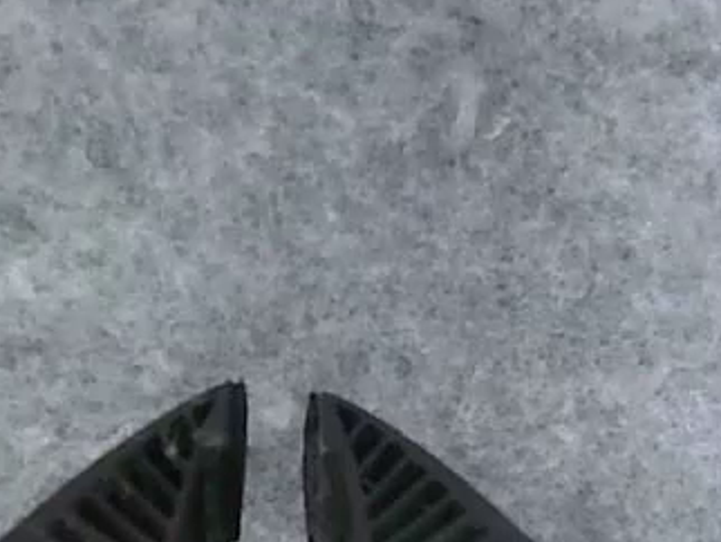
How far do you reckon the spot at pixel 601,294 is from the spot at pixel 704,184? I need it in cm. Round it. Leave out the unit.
3
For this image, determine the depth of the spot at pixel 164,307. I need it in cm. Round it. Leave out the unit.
20
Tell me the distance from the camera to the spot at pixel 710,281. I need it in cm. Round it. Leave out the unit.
21
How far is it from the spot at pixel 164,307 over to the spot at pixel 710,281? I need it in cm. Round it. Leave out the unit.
11
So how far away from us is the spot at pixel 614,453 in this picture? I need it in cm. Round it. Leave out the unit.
21
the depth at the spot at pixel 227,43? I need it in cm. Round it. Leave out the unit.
20
